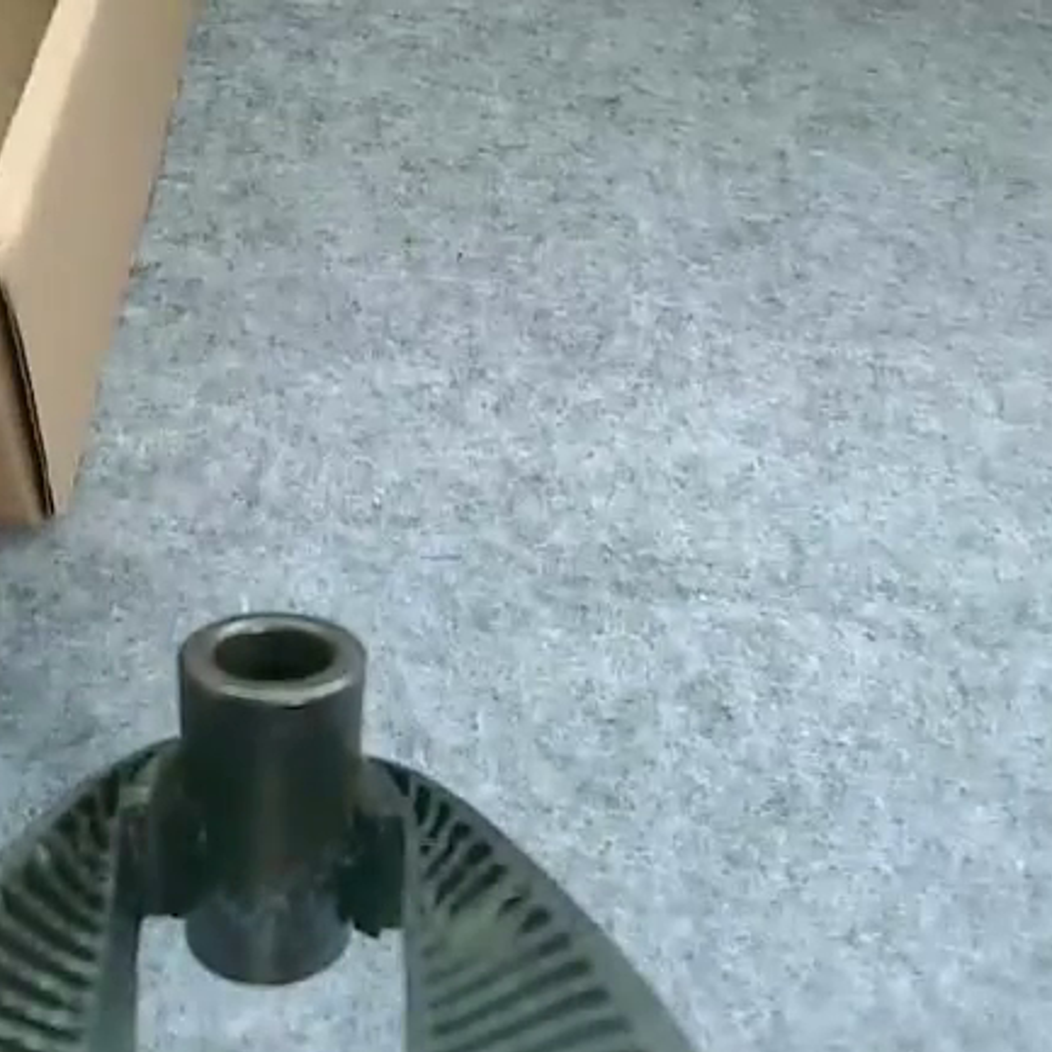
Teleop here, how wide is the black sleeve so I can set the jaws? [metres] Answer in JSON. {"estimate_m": 0.021}
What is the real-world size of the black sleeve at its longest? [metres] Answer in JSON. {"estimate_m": 0.038}
